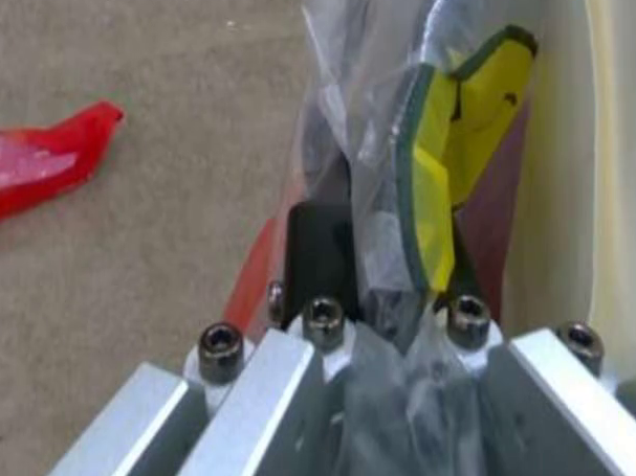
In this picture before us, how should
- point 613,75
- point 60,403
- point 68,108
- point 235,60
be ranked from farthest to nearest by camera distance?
point 235,60, point 68,108, point 60,403, point 613,75

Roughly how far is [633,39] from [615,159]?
0.067ft

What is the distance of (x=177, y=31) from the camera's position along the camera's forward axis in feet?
1.966

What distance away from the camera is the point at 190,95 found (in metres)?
0.568

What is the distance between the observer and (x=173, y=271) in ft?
1.590

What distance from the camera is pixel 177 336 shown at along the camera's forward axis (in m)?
0.464

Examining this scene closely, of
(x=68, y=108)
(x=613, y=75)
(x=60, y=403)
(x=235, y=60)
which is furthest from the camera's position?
(x=235, y=60)

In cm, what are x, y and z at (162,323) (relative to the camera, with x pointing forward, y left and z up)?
(46.5, 13.8, -5.7)

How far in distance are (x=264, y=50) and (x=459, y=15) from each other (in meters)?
0.532

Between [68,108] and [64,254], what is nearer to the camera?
[64,254]

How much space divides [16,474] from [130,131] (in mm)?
260

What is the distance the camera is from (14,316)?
439 millimetres

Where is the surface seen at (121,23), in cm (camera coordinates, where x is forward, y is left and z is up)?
(58.7, 22.9, 18.8)

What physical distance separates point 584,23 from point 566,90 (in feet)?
0.040

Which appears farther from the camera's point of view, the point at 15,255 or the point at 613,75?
the point at 15,255

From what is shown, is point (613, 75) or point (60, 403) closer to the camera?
point (613, 75)

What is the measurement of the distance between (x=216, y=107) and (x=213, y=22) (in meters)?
0.101

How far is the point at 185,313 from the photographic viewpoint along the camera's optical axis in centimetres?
47.2

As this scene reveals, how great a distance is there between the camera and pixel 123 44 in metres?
0.576

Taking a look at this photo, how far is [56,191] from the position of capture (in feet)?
1.573

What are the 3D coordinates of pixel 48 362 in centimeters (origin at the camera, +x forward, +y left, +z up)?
(43.2, 22.4, -7.7)

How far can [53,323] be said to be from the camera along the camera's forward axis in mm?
444

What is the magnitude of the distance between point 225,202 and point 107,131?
0.126 meters
